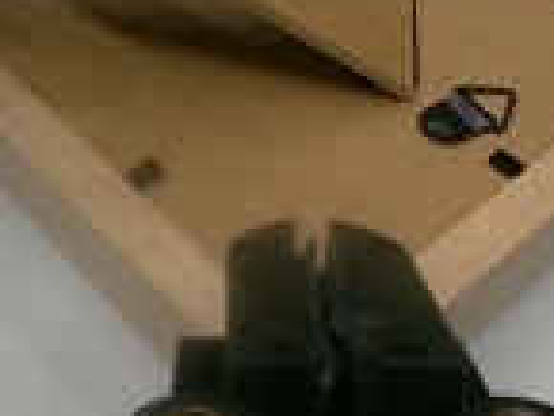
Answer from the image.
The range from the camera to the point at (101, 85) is 155 mm.
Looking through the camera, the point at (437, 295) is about 109 mm away.
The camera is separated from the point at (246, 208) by 127 mm.
